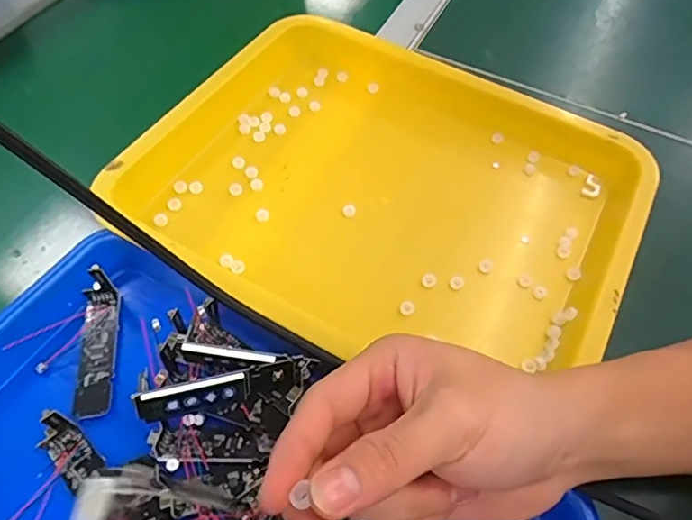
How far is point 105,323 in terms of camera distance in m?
0.330

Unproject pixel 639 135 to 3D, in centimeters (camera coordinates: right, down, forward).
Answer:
(25.8, -11.0, 46.0)

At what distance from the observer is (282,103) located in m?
0.444

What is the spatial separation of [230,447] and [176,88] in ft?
1.854

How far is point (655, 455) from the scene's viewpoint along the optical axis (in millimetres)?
244

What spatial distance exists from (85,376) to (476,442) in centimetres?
22.6

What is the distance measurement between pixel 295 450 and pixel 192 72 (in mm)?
659

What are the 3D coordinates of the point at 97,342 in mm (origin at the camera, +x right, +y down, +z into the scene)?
(-144, 48, 322)

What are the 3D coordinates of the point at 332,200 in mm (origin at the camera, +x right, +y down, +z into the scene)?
(-9, -43, 388)

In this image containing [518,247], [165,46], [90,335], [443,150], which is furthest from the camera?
[165,46]

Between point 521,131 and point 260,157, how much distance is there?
20.4cm

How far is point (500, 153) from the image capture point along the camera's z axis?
420 millimetres

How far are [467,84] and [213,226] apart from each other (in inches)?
8.87

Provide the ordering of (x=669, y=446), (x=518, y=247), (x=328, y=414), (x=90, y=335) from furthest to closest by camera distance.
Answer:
1. (x=518, y=247)
2. (x=90, y=335)
3. (x=669, y=446)
4. (x=328, y=414)

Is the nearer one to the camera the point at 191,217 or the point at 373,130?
the point at 191,217

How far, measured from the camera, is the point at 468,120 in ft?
1.398

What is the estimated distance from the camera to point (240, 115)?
432 millimetres

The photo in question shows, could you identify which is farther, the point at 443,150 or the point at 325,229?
the point at 443,150

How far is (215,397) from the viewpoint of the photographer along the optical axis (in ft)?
0.921

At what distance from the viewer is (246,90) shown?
44.1cm

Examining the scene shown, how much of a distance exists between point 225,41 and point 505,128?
1.663 ft

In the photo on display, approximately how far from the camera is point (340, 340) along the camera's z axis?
303 mm

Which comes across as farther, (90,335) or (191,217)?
(191,217)
